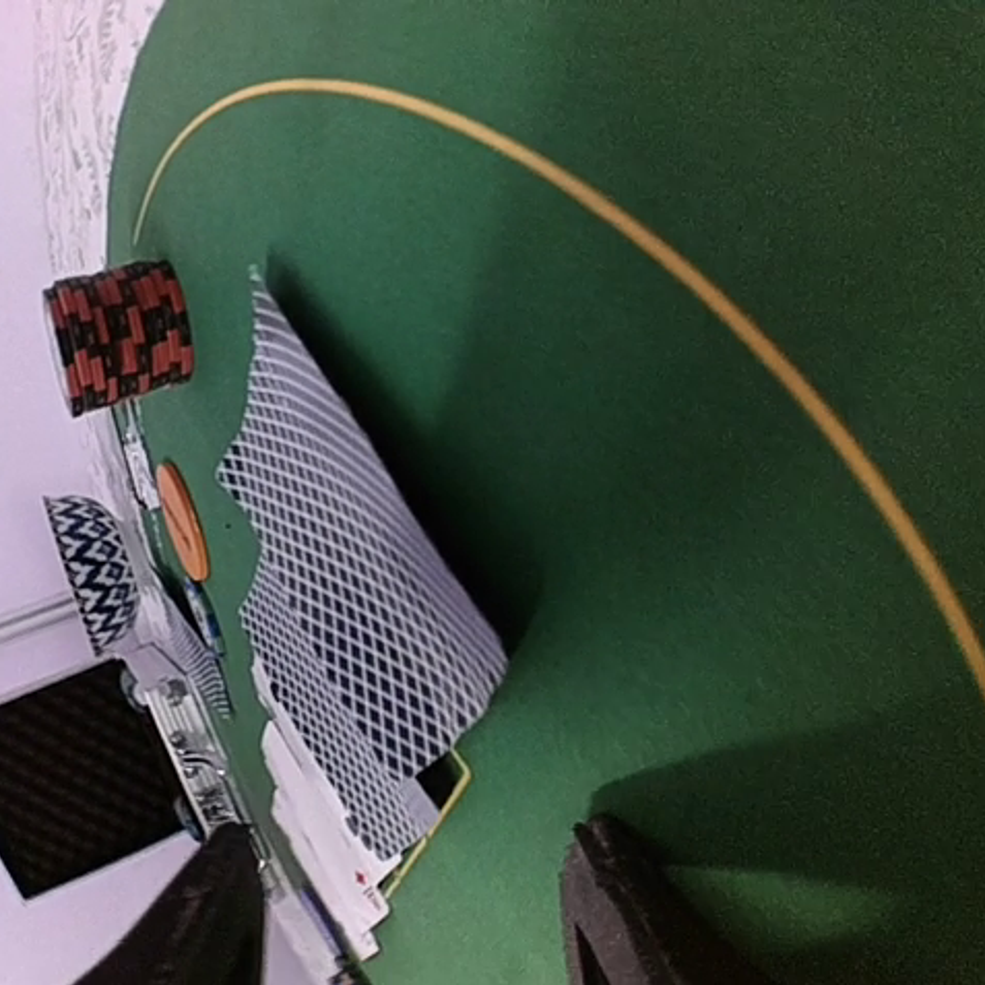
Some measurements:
I need the approach-axis distance from the fingertips to the orange disc located at (178, 506). Answer: The forward distance from the fingertips along the tool axis to the orange disc located at (178, 506) is 6.8 inches.
Lateral shift needed to align the end effector with the orange disc located at (178, 506)? Answer: The left-right offset of the orange disc located at (178, 506) with respect to the end effector is 3.4 inches to the left.
